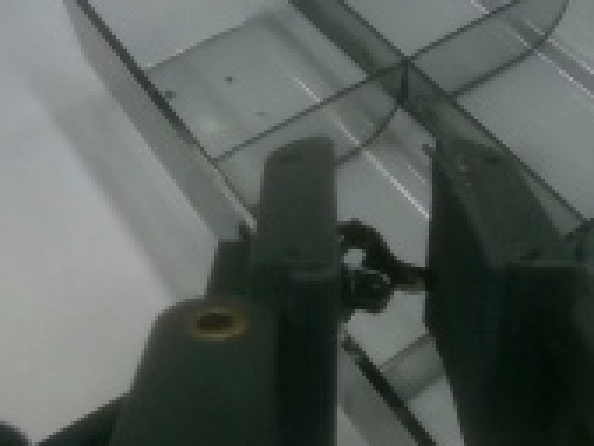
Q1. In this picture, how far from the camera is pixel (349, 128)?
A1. Approximately 198 millimetres

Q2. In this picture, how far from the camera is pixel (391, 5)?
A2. Approximately 231 millimetres

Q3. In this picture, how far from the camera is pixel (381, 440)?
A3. Approximately 137 millimetres

